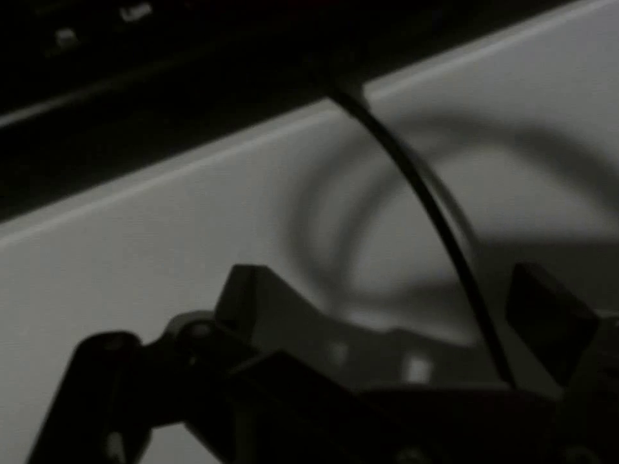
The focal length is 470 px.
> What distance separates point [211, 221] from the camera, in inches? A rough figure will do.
6 in
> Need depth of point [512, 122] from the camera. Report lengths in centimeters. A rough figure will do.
15 cm
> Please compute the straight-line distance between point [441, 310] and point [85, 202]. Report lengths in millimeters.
120 mm
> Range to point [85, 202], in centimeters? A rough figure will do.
14 cm
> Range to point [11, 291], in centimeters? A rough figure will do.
14 cm
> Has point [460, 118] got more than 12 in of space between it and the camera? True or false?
false
